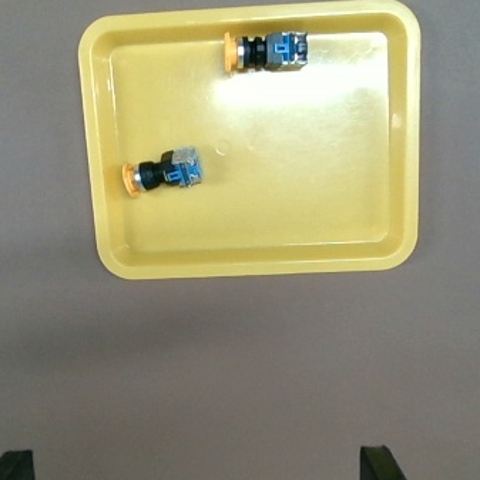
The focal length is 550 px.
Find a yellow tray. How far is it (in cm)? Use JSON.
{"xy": [308, 190], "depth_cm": 58.2}
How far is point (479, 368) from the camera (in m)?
0.614
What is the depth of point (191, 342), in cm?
62.4
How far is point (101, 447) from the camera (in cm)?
65.7
